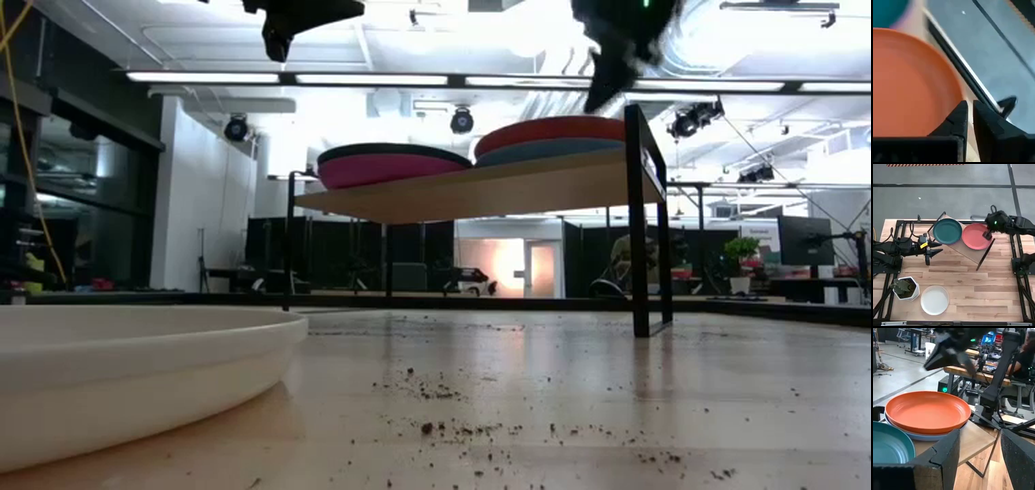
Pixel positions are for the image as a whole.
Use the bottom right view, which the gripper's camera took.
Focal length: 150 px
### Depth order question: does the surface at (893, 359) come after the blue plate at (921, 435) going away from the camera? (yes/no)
Yes.

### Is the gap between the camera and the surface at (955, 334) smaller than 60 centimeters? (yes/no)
Yes.

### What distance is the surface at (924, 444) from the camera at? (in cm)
The surface at (924, 444) sits about 30.6 centimeters away.

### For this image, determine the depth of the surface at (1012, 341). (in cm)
The camera is 55.2 centimeters from the surface at (1012, 341).

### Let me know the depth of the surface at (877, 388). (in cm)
The surface at (877, 388) sits about 276.1 centimeters away.

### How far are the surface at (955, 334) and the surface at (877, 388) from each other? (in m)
The distance is about 2.795 meters.

